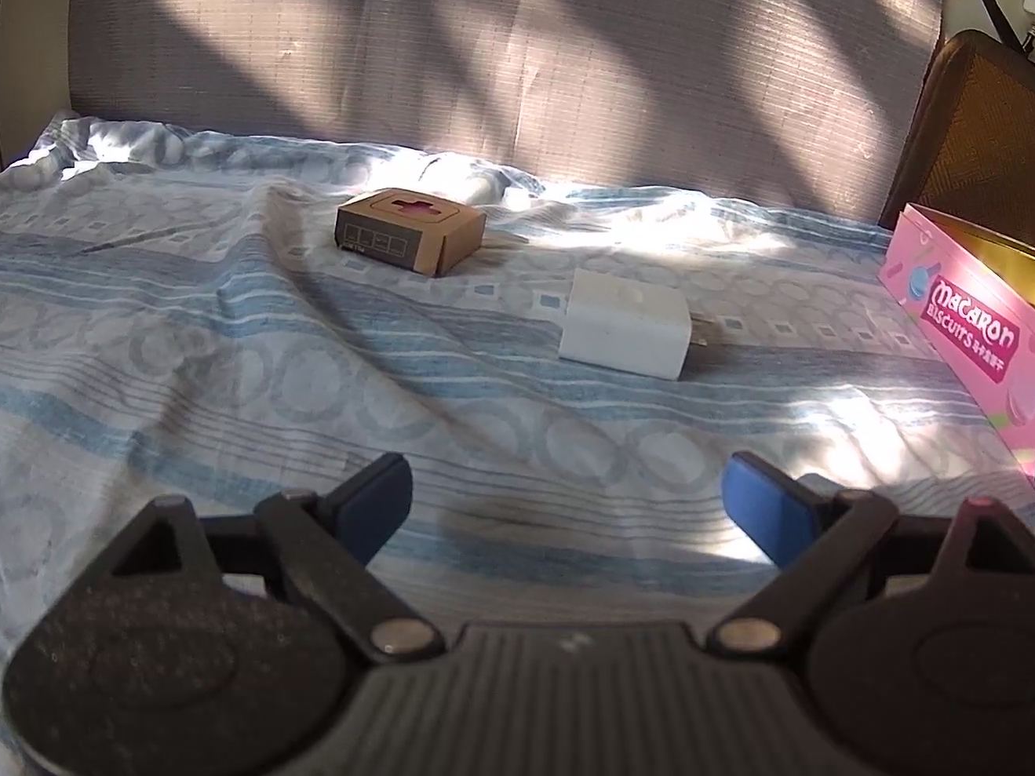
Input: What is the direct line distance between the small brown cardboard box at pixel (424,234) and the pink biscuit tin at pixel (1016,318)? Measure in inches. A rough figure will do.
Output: 13 in
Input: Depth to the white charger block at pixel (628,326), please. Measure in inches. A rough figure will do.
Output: 10 in
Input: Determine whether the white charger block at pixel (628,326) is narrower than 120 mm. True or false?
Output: true
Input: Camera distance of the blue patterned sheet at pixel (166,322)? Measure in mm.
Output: 200 mm
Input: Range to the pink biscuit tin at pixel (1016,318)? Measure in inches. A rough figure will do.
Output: 11 in
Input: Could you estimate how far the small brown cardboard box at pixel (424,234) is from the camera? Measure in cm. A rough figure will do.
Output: 29 cm
